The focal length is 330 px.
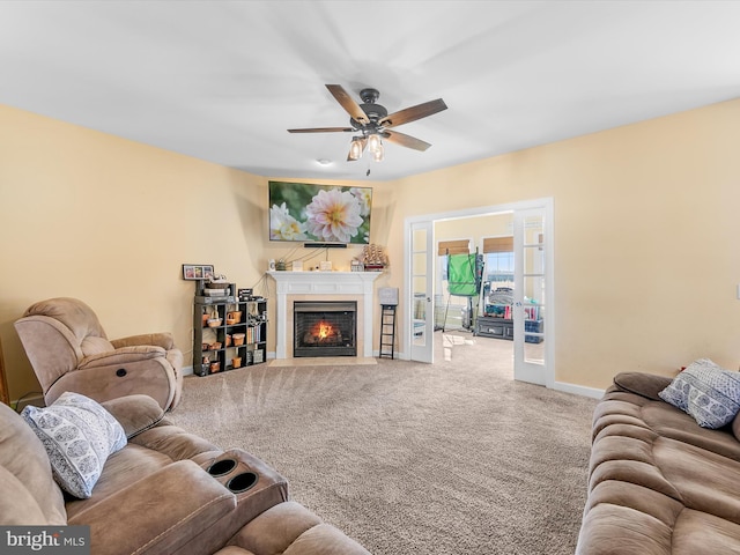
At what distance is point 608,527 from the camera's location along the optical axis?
3.48 feet

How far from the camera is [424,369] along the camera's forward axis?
4578 mm

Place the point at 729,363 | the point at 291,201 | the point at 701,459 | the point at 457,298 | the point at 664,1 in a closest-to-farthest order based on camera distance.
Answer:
the point at 701,459
the point at 664,1
the point at 729,363
the point at 291,201
the point at 457,298

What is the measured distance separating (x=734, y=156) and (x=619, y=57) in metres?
1.55

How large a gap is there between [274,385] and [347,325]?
5.59 feet

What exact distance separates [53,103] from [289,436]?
3507 mm

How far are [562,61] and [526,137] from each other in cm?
132

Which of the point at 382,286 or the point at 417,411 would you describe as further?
the point at 382,286

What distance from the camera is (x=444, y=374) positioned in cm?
439

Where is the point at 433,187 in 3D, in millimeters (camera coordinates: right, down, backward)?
(906, -1289, -4797)

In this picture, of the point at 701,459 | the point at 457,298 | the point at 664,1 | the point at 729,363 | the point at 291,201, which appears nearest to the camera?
the point at 701,459

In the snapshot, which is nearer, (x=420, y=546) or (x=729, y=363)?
(x=420, y=546)

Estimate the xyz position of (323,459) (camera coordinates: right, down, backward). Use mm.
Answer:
(-324, 1262, -2311)

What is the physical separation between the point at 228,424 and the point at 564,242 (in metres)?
3.85

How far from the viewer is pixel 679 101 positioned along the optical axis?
283 cm

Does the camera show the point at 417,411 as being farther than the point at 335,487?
Yes

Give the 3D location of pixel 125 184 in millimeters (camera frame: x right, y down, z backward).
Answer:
(-2709, -1031, -3695)

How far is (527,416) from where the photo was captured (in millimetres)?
3025

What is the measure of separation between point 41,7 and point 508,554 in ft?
12.3

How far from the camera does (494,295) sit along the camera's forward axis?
7.46 meters

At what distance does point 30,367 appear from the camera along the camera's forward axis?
3.13 m

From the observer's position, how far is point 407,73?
96.0 inches

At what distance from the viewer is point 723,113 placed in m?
2.84
